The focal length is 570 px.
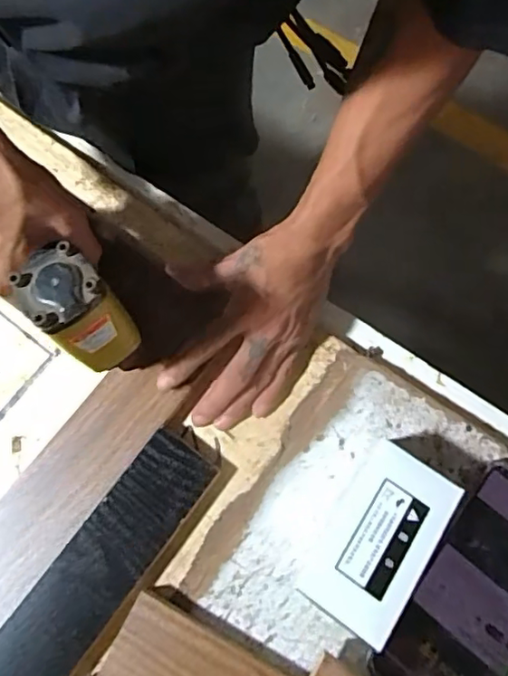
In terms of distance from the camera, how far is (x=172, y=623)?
40.4 centimetres

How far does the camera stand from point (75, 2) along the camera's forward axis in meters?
0.278

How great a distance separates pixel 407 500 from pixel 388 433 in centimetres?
7.3

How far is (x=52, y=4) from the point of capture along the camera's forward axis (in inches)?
11.30

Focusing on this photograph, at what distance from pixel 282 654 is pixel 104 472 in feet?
0.566

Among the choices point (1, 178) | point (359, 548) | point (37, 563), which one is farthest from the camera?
point (37, 563)

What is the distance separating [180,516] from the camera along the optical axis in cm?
42.7

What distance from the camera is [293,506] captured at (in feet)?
1.423

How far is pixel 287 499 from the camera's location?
0.436 m

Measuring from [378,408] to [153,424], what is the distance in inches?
6.76

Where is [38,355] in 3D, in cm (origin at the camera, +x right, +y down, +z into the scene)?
(-17.5, 1.2, 47.6)

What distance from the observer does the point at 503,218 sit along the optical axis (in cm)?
141.1

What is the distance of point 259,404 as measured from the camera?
1.459ft

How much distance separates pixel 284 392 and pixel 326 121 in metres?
1.162

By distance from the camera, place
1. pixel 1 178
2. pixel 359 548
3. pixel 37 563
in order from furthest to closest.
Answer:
pixel 37 563, pixel 359 548, pixel 1 178

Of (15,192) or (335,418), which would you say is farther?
(335,418)

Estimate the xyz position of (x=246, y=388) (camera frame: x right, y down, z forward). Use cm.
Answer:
(-0.5, 3.6, 43.4)

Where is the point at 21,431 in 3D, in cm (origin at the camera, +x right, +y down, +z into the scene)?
(-18.0, 7.0, 46.2)

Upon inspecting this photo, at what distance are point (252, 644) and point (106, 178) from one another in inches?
15.42

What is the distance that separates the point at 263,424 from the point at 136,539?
0.119 metres

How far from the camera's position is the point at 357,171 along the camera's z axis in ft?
1.281

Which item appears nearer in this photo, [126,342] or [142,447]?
[126,342]
